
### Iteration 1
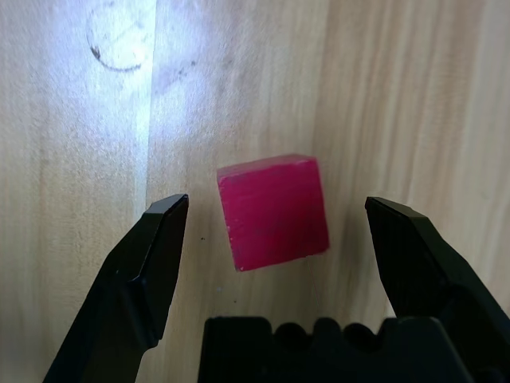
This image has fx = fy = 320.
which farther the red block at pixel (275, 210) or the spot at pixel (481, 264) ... The spot at pixel (481, 264)
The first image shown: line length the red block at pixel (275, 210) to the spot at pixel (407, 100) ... 9.8 centimeters
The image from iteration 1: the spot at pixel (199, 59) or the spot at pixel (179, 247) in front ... The spot at pixel (179, 247)

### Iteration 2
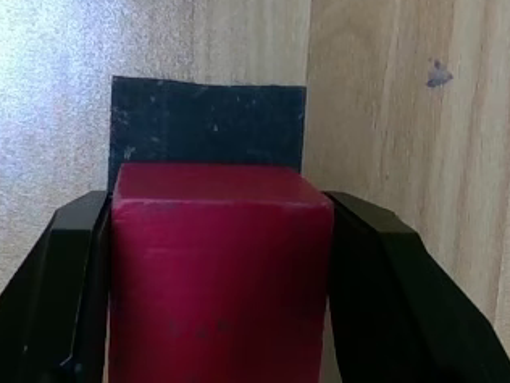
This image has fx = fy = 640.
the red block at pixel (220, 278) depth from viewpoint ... 11.6 centimeters

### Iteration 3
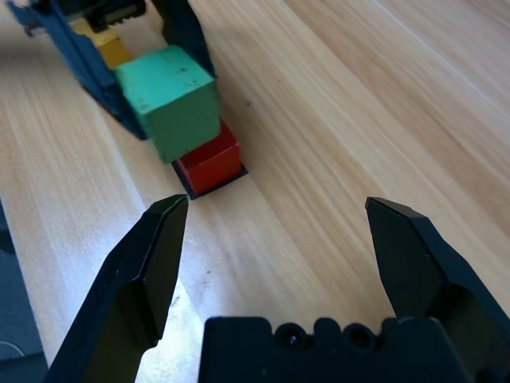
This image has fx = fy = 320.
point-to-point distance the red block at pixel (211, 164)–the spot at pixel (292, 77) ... 13.2 centimeters
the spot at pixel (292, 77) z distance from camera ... 28.9 centimeters
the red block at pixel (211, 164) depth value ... 21.2 centimeters
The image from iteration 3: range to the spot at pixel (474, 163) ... 25.0 centimeters
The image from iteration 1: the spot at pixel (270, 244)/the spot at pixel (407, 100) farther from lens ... The spot at pixel (407, 100)
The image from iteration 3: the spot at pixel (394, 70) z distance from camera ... 29.4 centimeters
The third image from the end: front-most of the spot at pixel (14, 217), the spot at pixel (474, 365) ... The spot at pixel (474, 365)
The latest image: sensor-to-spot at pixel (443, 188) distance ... 24.1 centimeters
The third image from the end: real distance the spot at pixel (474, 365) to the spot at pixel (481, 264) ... 13.6 centimeters
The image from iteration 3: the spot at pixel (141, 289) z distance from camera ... 8.0 centimeters
